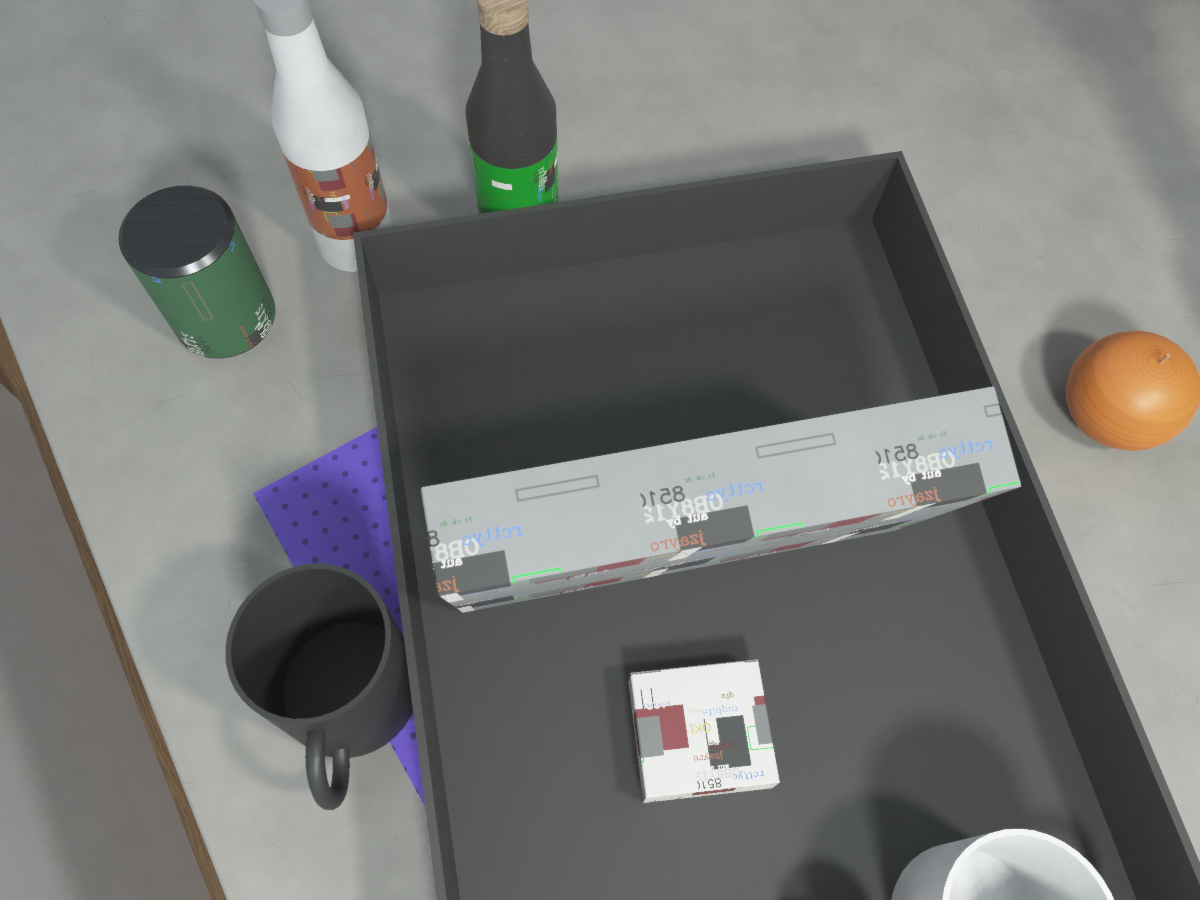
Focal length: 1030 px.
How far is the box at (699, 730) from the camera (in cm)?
62.3
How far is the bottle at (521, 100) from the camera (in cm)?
65.5
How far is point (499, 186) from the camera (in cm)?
70.3
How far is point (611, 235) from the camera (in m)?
0.764
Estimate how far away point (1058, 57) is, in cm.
89.7
